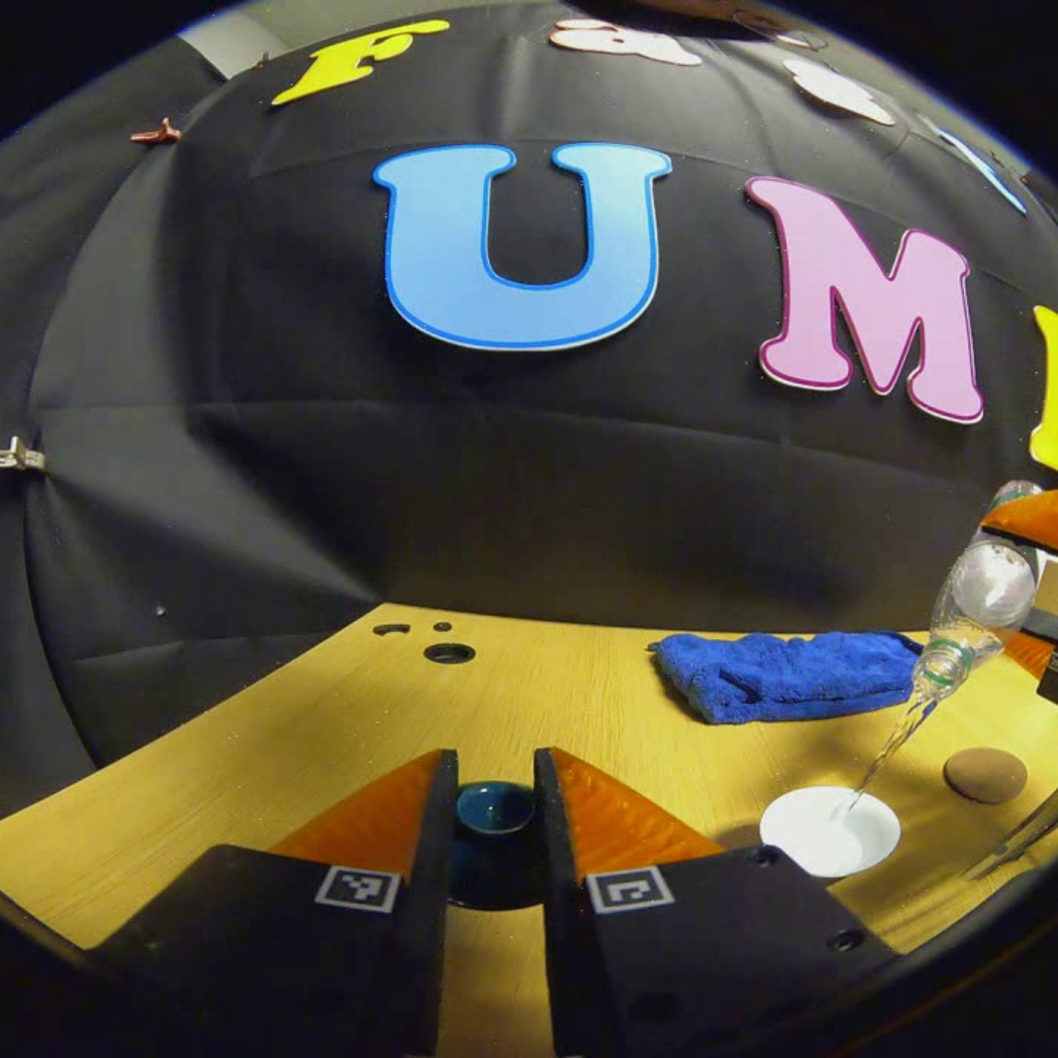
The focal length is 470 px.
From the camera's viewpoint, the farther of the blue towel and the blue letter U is the blue letter U.
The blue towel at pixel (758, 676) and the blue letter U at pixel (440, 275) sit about 52.8 centimetres from each other.
